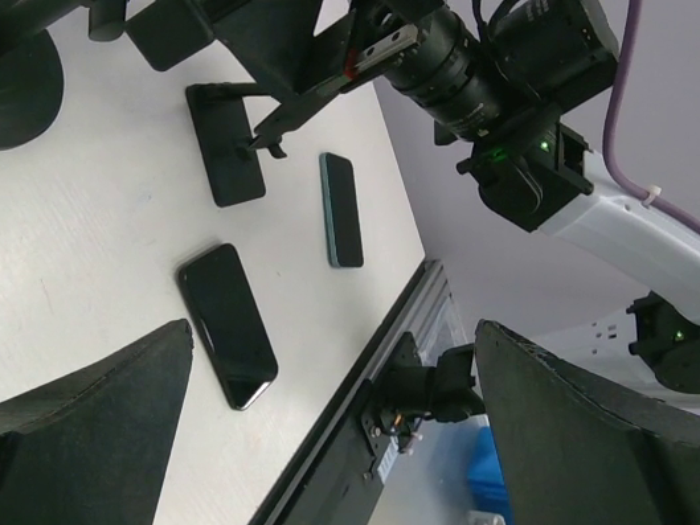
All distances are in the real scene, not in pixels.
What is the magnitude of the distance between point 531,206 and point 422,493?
571mm

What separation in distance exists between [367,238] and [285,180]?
19.0 cm

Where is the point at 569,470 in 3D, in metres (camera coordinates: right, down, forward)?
(0.038, 0.036, 0.089)

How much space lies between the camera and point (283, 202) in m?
0.570

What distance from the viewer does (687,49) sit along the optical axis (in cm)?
66.3

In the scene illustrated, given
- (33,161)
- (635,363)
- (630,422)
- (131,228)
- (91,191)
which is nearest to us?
(630,422)

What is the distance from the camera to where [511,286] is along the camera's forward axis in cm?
92.4

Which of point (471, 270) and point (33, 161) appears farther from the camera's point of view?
point (471, 270)

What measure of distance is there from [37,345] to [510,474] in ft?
1.035

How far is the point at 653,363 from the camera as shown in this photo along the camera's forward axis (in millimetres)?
478

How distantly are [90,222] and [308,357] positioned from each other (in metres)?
0.288

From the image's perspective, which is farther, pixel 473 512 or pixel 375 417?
pixel 473 512

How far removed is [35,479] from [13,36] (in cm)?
30.1

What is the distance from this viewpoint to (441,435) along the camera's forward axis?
2.869 ft

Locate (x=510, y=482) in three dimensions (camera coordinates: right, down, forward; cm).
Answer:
(3.7, 5.1, 11.9)

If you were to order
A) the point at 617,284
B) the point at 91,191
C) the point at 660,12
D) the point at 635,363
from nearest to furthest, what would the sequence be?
the point at 91,191
the point at 635,363
the point at 660,12
the point at 617,284

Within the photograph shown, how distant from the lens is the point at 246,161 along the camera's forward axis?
1.683 ft

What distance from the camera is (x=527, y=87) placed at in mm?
337

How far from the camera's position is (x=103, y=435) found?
92 mm

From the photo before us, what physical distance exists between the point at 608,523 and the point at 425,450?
789 millimetres

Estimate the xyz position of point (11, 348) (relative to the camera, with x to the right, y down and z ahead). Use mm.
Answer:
(-209, 53, 312)

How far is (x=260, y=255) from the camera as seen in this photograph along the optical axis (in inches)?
20.68
